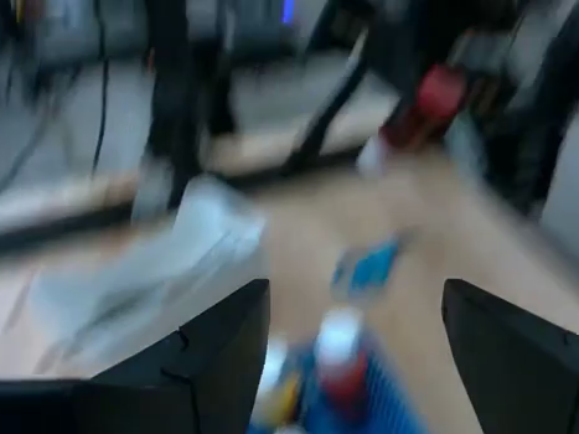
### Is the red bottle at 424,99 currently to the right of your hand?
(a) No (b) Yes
(b) Yes

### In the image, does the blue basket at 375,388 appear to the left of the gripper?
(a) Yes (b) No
(b) No

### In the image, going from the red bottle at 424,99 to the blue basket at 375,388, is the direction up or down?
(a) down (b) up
(a) down

